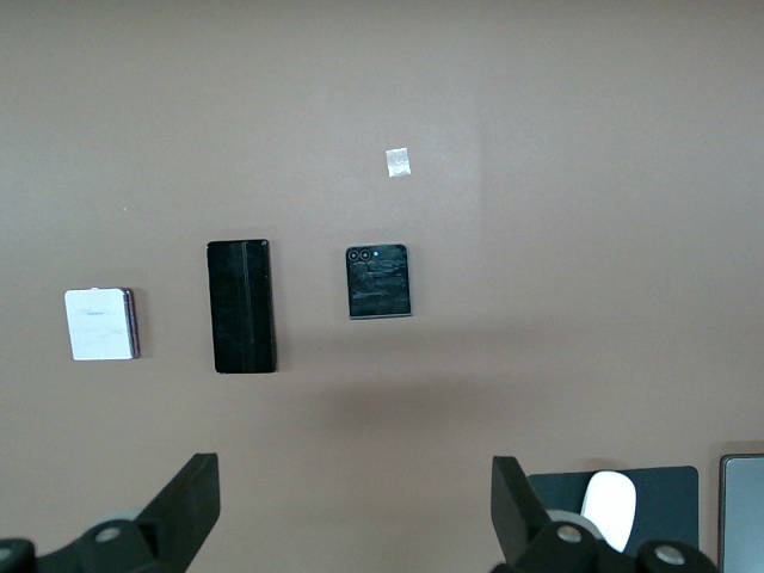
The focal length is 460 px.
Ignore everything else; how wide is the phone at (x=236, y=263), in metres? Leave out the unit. 0.071
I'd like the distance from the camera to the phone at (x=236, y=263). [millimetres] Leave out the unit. 534
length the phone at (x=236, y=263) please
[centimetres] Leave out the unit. 15.6
